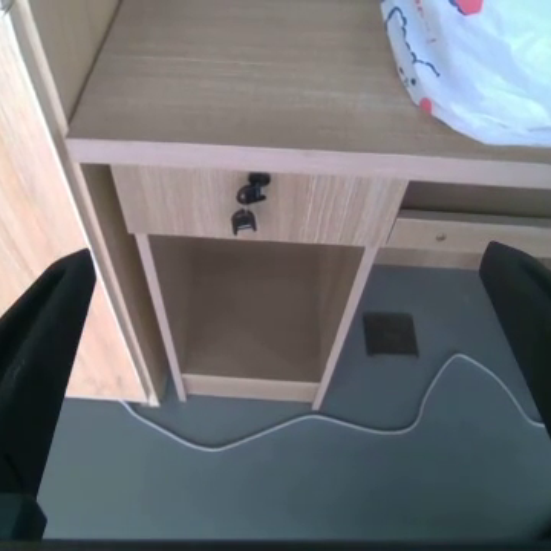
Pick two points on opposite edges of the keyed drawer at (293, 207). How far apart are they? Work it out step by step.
True size: about 27.3 cm
Opposite edges: (120, 199), (395, 213)
Size in pixels = sqrt((395 - 120)^2 + (213 - 199)^2) = 275 px
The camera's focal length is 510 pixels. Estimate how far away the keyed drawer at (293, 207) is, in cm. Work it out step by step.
Distance from the camera = focal length * true size / size in pixels = 510 * 27.3 / 275 = 50.6 cm
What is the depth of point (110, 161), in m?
0.44
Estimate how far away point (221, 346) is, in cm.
94.9
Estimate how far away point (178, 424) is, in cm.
98.5
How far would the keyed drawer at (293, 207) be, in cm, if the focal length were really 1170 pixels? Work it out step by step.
Distance from the camera = focal length * true size / size in pixels = 1170 * 27.3 / 275 = 116.1 cm
